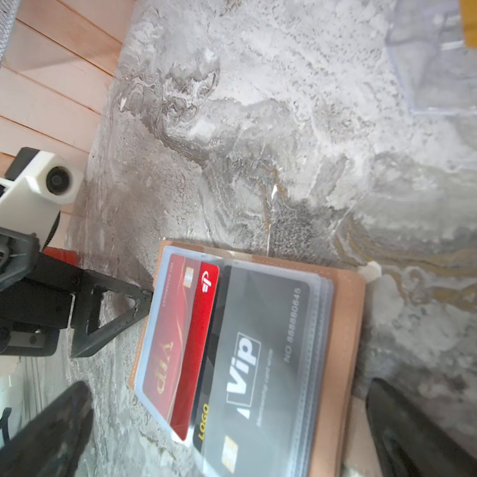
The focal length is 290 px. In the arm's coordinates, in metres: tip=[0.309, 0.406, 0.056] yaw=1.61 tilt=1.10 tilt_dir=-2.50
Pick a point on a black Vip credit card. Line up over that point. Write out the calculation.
Black Vip credit card: at (249, 385)
Spot straight below the gripper: (281, 388)
Gap right in the picture ≈ -0.018 m
Gap up in the picture ≈ 0.000 m
Picture right, in the arm's axes = (cos(yaw), sin(yaw)) = (cos(1.61), sin(1.61)) = (-0.039, 0.999)
Picture up, in the arm's axes = (-sin(yaw), cos(yaw)) = (-0.999, -0.039)
Move = gap right * picture right + gap up * picture up = -0.018 * (-0.039, 0.999) + 0.000 * (-0.999, -0.039) = (0.001, -0.018) m
Target = tip + move = (0.309, 0.406) + (0.001, -0.018) = (0.310, 0.388) m
Distance to move = sqrt(0.001^2 + (-0.018)^2) = 0.018 m
Lined up before the move (within 0.02 m)? 0.018 < 0.02, so yes
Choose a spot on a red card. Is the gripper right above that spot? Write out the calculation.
Red card: at (209, 271)
Spot straight below the gripper: (281, 388)
Gap right in the picture ≈ -0.043 m
Gap up in the picture ≈ 0.052 m
Picture right, in the arm's axes = (cos(yaw), sin(yaw)) = (cos(1.61), sin(1.61)) = (-0.039, 0.999)
Picture up, in the arm's axes = (-sin(yaw), cos(yaw)) = (-0.999, -0.039)
Move = gap right * picture right + gap up * picture up = -0.043 * (-0.039, 0.999) + 0.052 * (-0.999, -0.039) = (-0.050, -0.045) m
Target = tip + move = (0.309, 0.406) + (-0.050, -0.045) = (0.259, 0.361) m
Distance to move = sqrt((-0.050)^2 + (-0.045)^2) = 0.067 m
Lined up (within 0.02 m)? 0.067 >= 0.02, so no
